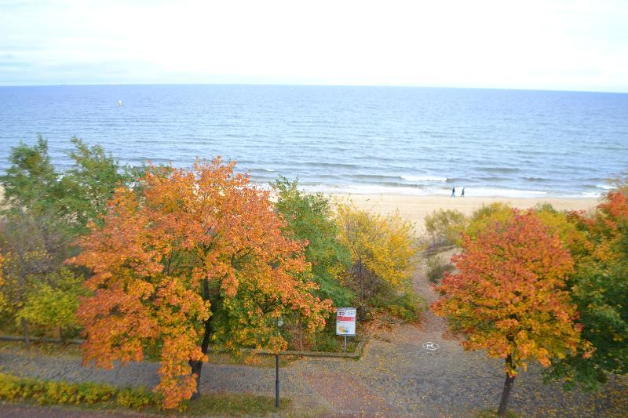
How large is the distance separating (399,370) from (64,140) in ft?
268

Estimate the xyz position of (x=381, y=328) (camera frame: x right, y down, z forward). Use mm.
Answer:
(3155, 5580, 20594)

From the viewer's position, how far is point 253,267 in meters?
13.5

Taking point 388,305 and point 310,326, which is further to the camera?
point 388,305

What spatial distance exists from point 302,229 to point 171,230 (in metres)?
7.04

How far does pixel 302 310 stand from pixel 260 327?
5.07ft

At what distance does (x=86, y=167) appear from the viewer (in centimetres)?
2119

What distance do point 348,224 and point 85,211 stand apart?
1222 centimetres

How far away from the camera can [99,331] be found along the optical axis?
37.3 feet

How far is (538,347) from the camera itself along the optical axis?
41.6ft

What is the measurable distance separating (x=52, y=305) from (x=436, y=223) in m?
26.4

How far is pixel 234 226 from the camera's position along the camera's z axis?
12766 millimetres

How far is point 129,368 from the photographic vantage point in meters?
16.1

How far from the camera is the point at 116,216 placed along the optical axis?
526 inches

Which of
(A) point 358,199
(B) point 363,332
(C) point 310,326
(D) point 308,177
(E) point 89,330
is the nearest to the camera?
(E) point 89,330

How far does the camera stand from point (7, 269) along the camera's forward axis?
16.4 metres

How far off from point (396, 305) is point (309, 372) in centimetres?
722

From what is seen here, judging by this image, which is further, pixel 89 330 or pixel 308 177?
pixel 308 177

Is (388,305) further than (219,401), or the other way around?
(388,305)

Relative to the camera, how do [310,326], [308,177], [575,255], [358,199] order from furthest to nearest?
[308,177] → [358,199] → [575,255] → [310,326]

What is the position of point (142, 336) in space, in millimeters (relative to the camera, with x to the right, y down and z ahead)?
(-4392, 3257, 11352)

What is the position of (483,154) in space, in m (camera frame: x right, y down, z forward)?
(29.84, -9.69, 78.19)

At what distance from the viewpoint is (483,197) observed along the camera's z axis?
5222 cm
